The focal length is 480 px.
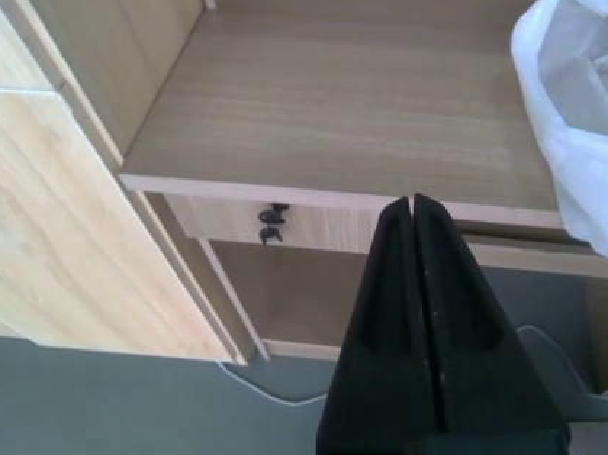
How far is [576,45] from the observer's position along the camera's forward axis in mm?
588

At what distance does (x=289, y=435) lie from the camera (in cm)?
107.5

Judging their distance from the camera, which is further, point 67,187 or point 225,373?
point 225,373

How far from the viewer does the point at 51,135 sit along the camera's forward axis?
0.544m

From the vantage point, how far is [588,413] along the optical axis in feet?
3.308

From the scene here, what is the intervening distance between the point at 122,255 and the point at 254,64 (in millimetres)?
334

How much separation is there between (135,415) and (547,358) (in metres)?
0.955

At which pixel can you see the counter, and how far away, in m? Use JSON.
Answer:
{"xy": [334, 109], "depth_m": 0.605}

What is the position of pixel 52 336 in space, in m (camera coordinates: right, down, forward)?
(-0.530, 0.235, 1.112)

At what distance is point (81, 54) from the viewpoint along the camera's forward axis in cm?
50.4

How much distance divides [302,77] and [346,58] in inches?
2.73

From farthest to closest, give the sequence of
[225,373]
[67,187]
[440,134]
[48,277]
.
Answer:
[225,373] > [48,277] > [67,187] > [440,134]

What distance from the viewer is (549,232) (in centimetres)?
57.3

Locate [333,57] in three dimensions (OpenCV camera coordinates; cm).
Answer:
(4.1, -23.1, 66.4)

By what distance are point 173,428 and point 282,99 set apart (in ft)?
2.702

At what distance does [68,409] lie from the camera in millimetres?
1172

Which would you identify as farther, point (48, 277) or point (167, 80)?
point (48, 277)

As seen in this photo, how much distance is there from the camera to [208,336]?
0.976m
